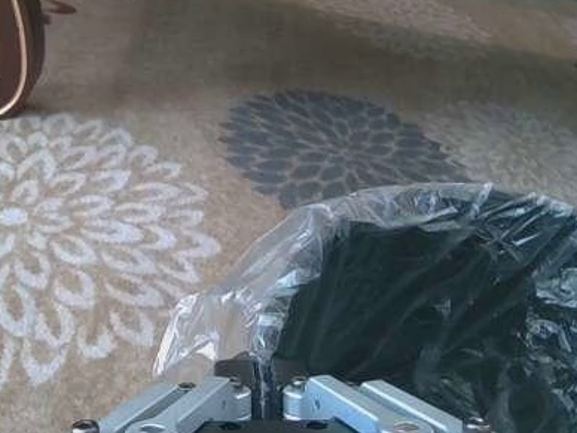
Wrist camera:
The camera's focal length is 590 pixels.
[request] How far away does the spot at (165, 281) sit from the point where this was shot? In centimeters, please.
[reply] 60.7
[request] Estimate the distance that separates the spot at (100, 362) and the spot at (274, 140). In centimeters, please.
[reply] 46.0
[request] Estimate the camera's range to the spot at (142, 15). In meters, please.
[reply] 1.101
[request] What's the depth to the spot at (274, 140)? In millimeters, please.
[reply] 874
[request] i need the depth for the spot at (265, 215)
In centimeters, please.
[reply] 73.3
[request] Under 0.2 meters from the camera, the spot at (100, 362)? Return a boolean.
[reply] False
